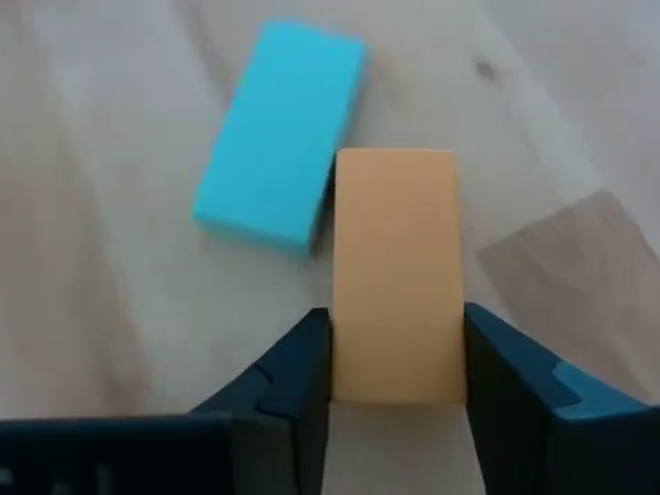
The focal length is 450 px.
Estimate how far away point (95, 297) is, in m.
0.114
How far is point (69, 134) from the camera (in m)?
0.128
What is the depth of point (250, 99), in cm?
11.5
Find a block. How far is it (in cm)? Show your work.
Position in the image: (399, 297)
Edge pixels: (395, 151), (399, 404)
Size in the image = sqrt((399 - 395)^2 + (404 - 151)^2) = 253 px
True size: about 5.9 cm
Depth = focal length * true size / size in the image = 450 * 5.9 / 253 = 10.5 cm
